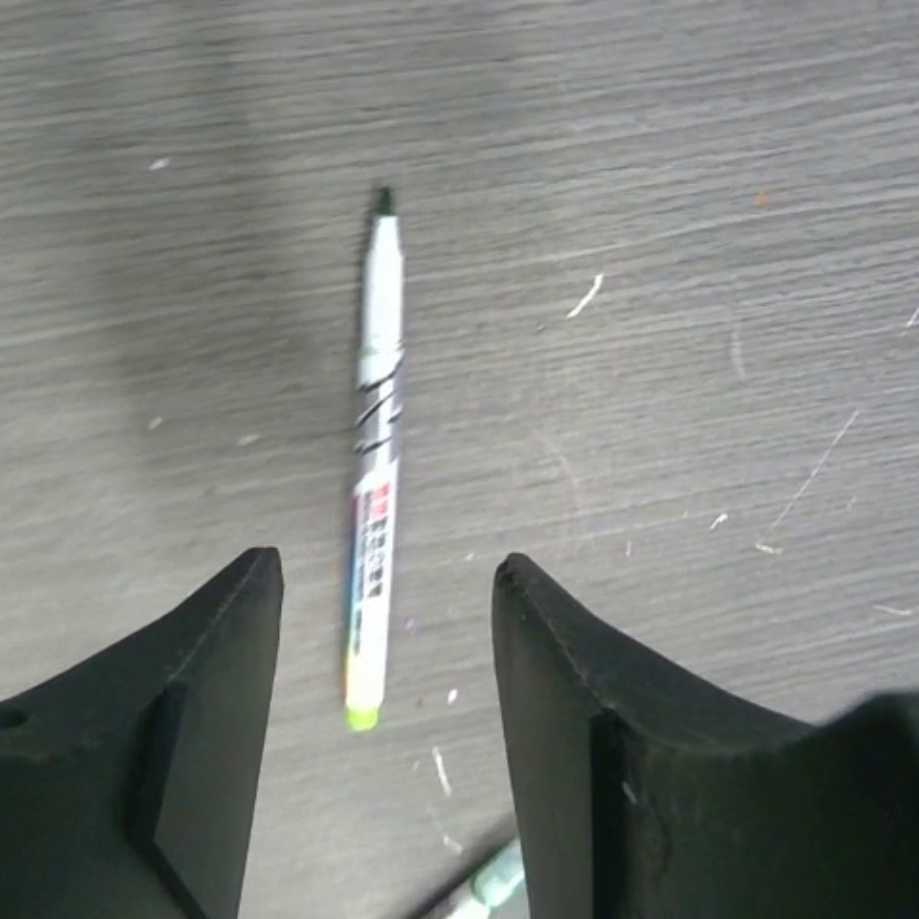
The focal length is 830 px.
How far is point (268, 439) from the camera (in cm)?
20.0
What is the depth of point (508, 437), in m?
0.208
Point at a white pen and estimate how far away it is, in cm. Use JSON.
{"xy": [381, 276], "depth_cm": 18.6}
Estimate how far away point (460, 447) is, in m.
0.208
